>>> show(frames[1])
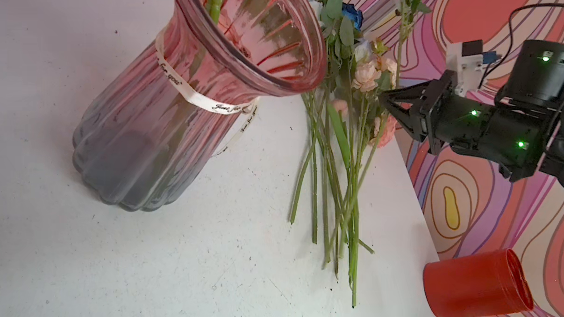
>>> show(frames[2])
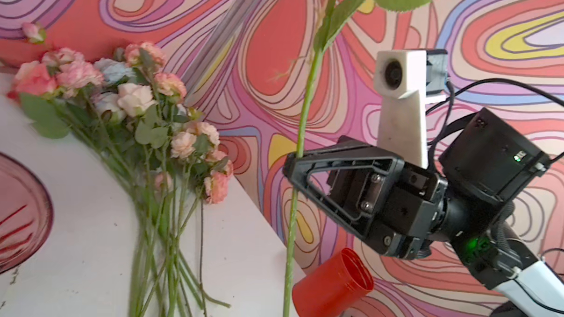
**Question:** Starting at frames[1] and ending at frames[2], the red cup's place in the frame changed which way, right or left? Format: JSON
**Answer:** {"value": "left"}

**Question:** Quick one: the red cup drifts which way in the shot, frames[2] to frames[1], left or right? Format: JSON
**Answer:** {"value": "right"}

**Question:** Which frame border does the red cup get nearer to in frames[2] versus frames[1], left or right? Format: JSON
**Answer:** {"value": "left"}

